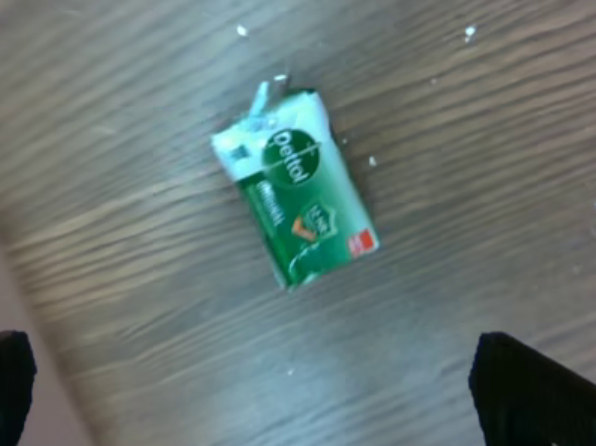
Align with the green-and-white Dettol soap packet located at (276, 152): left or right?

Hmm, right.

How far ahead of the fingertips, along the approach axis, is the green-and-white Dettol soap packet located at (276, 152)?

Looks like 0.15 m.

